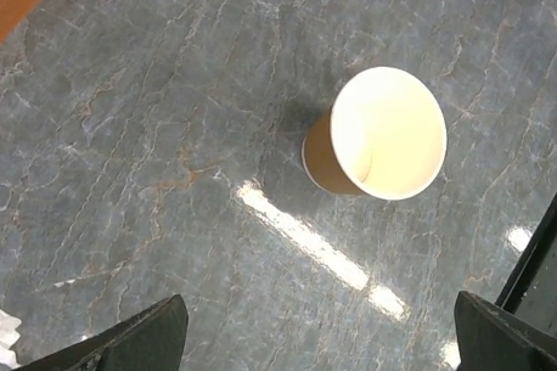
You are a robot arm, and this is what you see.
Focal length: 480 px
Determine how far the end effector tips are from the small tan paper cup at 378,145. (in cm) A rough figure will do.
About 28 centimeters.
